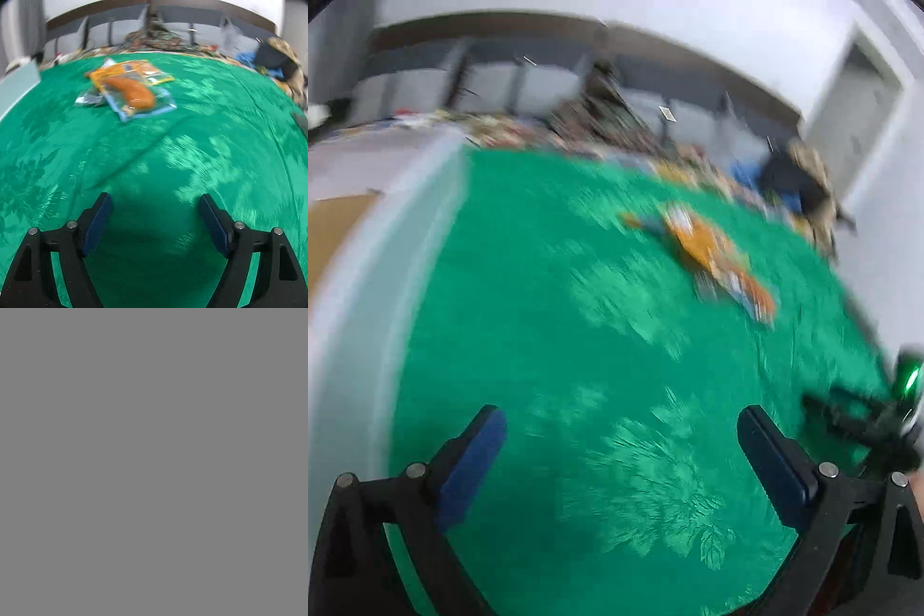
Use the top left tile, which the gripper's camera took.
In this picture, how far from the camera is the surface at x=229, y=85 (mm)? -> 284 millimetres
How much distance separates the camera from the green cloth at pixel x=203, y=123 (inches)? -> 7.4 inches
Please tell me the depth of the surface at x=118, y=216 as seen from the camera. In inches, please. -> 4.4 inches
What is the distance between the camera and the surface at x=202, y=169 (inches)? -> 5.6 inches
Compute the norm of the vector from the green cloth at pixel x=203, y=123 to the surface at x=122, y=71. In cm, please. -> 18.6 centimetres
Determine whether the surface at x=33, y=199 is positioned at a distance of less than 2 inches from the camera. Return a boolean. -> false
